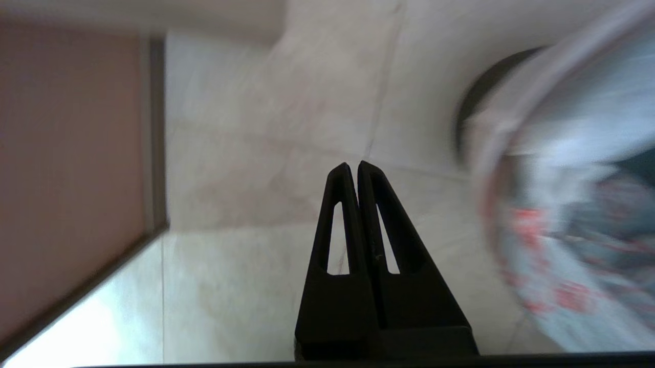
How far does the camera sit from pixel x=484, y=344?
about 56.5 centimeters
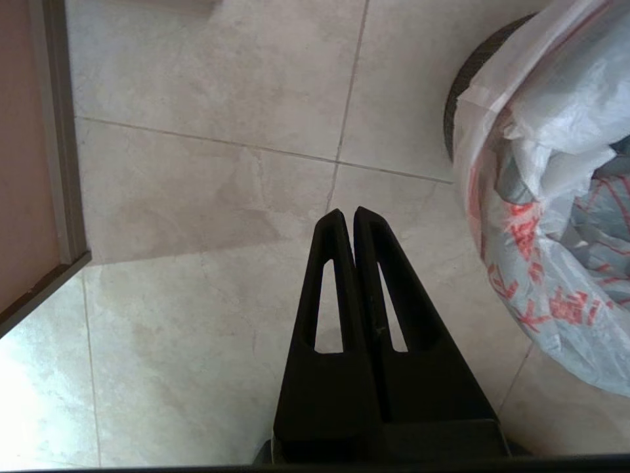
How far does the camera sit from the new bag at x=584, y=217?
about 33.4 centimeters
